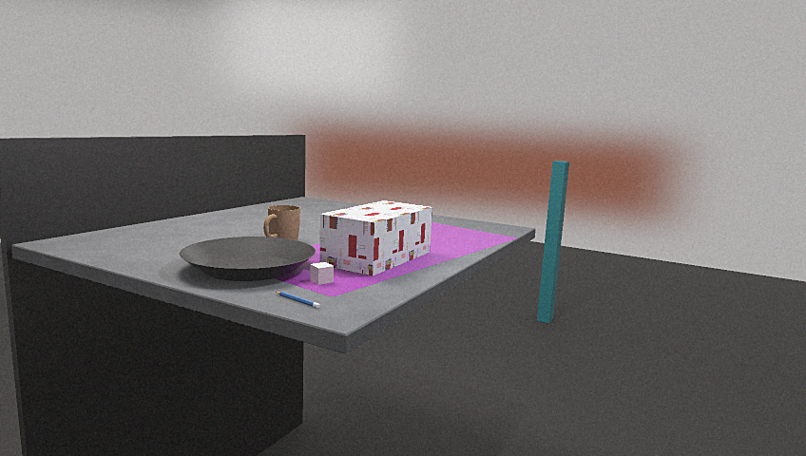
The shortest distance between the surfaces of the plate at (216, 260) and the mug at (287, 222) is 4 centimetres.
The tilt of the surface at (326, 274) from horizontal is 90°.
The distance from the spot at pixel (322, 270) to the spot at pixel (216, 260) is 25 centimetres.
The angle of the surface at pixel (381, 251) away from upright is 0°.
